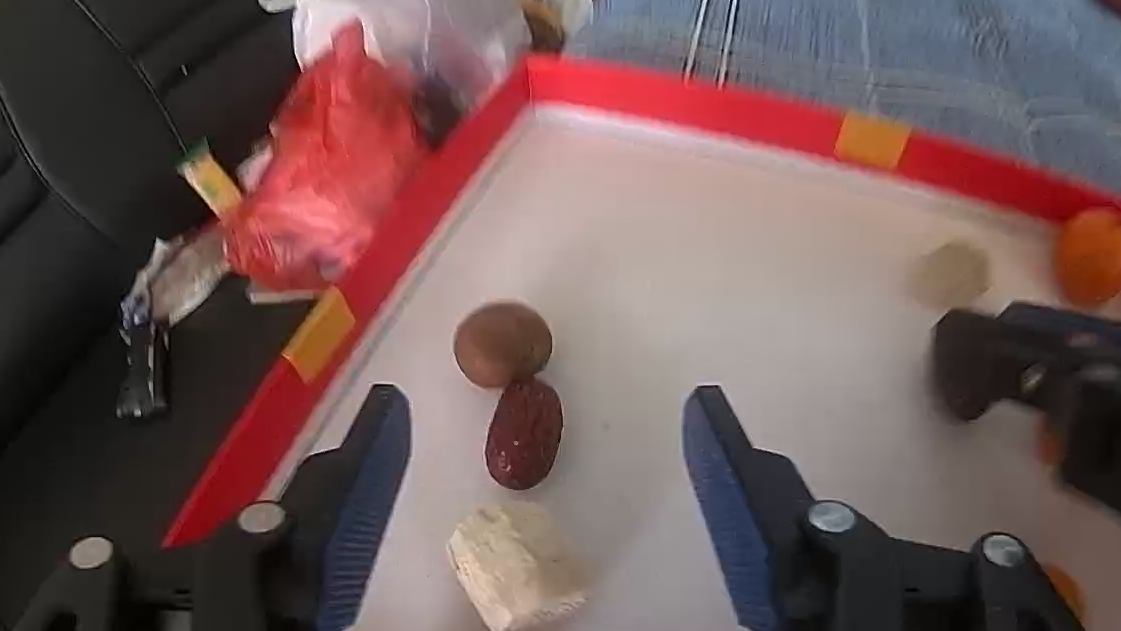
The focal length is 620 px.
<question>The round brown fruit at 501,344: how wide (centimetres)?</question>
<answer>2.6 cm</answer>
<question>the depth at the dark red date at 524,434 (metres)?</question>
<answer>0.144 m</answer>
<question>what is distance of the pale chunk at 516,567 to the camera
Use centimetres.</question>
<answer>11.5 cm</answer>
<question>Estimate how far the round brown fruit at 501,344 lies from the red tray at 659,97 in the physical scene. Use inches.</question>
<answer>4.6 in</answer>
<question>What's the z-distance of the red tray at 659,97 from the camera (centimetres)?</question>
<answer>22.2 cm</answer>
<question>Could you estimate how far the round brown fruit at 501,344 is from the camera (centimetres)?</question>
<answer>15.6 cm</answer>
